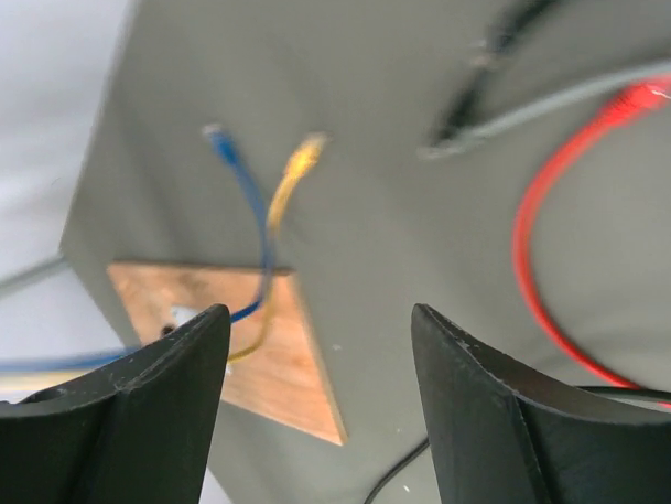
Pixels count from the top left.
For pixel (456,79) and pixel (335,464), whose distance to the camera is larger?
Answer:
Pixel (335,464), by depth.
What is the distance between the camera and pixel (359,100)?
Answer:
It's 31.8 centimeters away.
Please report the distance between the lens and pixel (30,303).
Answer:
Around 85.2 centimeters.
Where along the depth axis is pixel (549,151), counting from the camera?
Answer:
25.6 centimeters from the camera.
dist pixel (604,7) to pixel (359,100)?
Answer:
Roughly 15.6 centimeters.
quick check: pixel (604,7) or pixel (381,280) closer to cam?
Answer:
Going with pixel (604,7).
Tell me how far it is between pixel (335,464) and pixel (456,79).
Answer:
The distance is about 48.1 centimeters.
